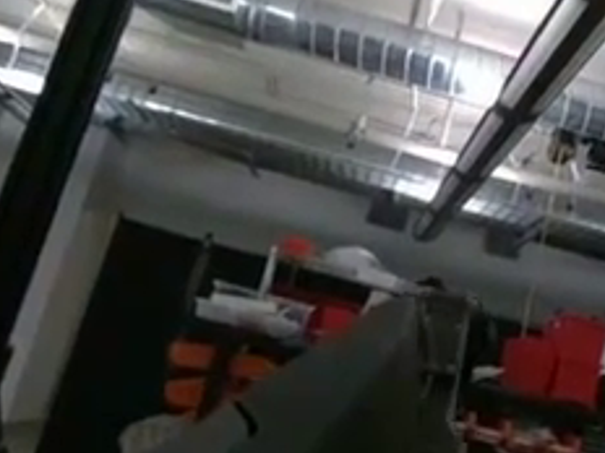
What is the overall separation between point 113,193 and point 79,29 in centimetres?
449.1

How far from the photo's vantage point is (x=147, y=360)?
4.153m

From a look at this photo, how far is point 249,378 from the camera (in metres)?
2.661

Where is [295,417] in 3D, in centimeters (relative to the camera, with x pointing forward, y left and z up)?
(7.4, 0.0, -1.6)

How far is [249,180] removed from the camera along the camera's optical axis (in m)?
5.185

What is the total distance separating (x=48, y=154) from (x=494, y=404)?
5.829 ft

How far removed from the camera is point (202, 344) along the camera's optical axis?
8.963 ft

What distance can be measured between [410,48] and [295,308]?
1563 mm

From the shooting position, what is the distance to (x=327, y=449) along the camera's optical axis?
7.1 cm

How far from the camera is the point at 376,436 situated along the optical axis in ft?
0.279

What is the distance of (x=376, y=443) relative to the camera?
8.5 centimetres

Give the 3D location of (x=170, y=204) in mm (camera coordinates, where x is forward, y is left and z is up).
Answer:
(5150, 718, 134)

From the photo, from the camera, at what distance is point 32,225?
74.9 centimetres

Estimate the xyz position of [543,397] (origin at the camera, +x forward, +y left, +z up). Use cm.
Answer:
(225.0, -65.9, -47.2)

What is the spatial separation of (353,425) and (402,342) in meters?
0.017

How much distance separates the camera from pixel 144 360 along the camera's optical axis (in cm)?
415.6
